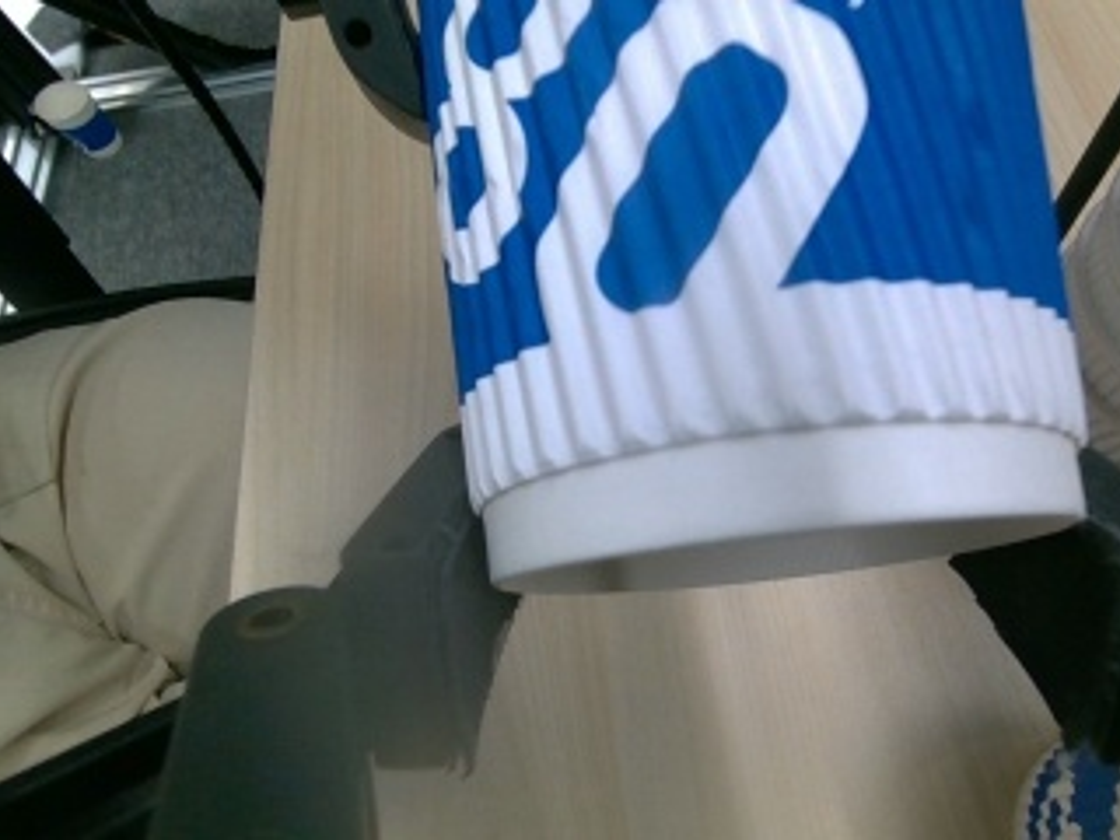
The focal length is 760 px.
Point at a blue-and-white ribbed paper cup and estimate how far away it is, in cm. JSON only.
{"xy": [768, 379], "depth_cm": 5.7}
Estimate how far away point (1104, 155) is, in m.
0.164
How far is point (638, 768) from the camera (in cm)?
20.0
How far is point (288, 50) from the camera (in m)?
0.326
